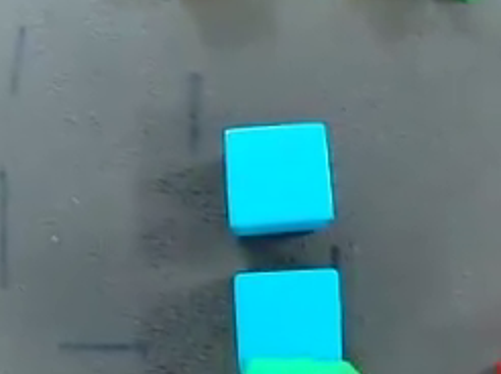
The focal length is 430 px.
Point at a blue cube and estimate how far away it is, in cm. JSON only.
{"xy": [277, 163], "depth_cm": 12.4}
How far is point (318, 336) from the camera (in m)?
0.122
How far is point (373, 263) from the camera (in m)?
0.155
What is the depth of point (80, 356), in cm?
14.4
